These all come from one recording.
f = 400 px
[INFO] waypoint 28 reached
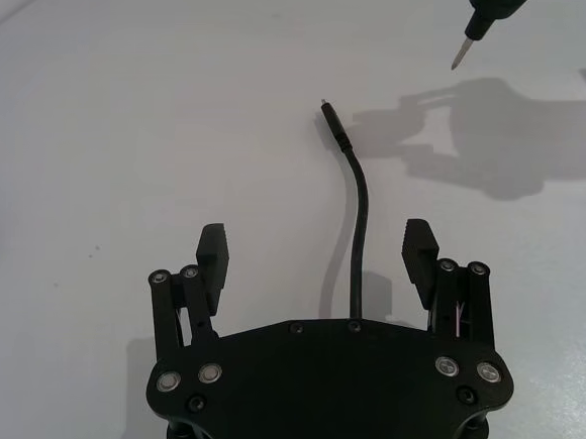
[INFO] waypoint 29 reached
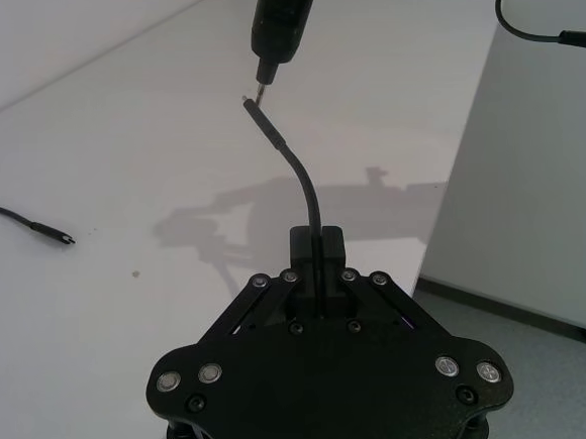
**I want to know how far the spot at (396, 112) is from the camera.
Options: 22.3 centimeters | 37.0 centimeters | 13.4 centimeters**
37.0 centimeters

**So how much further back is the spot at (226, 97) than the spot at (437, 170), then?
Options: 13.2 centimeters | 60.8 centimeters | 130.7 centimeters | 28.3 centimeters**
13.2 centimeters

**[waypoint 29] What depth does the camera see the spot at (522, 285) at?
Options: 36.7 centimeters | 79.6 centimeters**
79.6 centimeters

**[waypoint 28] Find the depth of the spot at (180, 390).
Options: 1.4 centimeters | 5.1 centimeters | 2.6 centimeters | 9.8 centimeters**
9.8 centimeters

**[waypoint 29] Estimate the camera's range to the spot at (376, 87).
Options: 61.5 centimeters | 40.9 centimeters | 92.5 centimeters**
40.9 centimeters

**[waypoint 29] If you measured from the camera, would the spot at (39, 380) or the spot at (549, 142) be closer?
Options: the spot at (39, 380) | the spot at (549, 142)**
the spot at (39, 380)

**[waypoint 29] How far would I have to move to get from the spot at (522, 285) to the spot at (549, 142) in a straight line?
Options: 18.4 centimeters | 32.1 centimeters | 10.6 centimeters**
32.1 centimeters

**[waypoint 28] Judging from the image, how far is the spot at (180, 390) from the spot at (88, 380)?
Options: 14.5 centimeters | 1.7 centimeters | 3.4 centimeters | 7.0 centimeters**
14.5 centimeters

